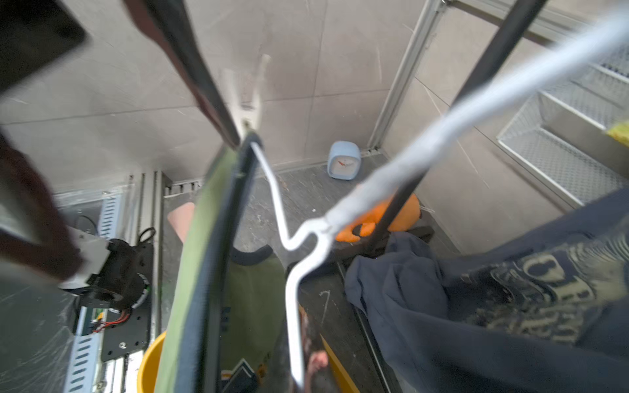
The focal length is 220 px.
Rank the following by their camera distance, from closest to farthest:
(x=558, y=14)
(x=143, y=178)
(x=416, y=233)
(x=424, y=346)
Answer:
1. (x=424, y=346)
2. (x=558, y=14)
3. (x=416, y=233)
4. (x=143, y=178)

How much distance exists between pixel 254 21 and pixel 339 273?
20.57 inches

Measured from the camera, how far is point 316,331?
81 mm

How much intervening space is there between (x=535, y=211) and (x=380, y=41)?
1.610 feet

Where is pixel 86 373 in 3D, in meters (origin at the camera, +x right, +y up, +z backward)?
(-0.355, -0.270, -0.360)

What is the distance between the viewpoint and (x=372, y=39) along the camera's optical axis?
550mm

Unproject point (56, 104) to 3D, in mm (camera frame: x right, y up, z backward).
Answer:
(-491, 171, -437)

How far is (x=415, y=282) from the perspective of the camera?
0.393m

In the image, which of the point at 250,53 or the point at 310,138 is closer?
the point at 250,53

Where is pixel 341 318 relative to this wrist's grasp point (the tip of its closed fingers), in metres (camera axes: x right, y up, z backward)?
(0.079, -0.182, -0.357)

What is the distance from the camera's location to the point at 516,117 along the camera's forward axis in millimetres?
345

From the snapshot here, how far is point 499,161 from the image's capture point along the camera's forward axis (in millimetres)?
476

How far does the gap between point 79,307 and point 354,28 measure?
782 millimetres

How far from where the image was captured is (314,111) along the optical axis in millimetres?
646

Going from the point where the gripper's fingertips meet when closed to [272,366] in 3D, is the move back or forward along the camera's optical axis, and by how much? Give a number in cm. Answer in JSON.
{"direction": "back", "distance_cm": 3.8}

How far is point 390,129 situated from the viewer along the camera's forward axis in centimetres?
76.0

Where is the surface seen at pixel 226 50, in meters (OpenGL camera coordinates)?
(-0.161, 0.289, -0.464)

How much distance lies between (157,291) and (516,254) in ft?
2.052

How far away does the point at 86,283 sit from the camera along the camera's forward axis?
307mm

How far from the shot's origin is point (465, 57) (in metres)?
0.504

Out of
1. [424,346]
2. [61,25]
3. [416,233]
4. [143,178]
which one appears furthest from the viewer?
[143,178]

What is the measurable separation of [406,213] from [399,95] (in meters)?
0.364

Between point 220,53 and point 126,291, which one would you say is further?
point 220,53

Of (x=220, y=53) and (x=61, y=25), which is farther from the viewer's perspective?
(x=220, y=53)

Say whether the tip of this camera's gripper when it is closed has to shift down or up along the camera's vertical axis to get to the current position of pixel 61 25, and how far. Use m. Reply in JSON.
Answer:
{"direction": "up", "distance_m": 0.116}

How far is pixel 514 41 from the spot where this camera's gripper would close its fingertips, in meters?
0.288

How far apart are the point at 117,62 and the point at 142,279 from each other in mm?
394
